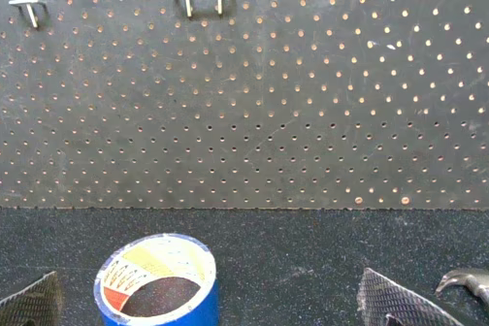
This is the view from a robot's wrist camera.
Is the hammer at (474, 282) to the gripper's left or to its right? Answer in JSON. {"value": "right"}
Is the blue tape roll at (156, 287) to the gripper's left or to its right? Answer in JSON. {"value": "left"}
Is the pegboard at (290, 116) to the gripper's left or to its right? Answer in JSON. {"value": "right"}
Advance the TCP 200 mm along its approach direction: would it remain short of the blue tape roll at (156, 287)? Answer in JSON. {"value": false}
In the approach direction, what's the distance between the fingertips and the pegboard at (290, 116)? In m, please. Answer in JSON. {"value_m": 0.244}
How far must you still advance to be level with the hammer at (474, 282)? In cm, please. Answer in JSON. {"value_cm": 12.1}
